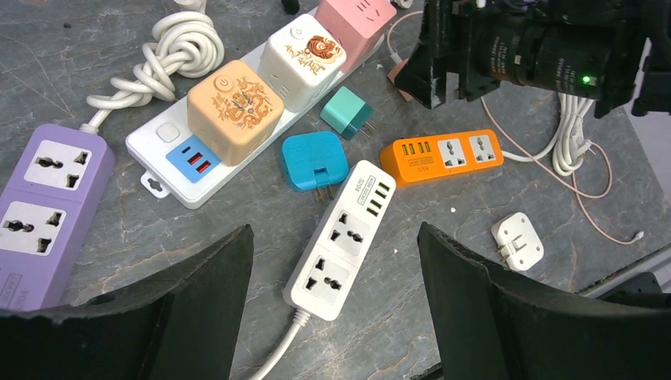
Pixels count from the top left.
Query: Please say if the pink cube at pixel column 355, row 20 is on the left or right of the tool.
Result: right
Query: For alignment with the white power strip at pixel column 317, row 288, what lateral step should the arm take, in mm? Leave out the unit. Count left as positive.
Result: +18
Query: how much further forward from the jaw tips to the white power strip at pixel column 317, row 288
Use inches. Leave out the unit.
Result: 1.8
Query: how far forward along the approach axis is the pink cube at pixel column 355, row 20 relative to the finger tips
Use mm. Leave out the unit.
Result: 250
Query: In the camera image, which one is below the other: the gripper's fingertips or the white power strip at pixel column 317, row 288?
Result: the white power strip at pixel column 317, row 288
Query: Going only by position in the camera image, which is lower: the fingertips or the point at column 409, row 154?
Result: the fingertips
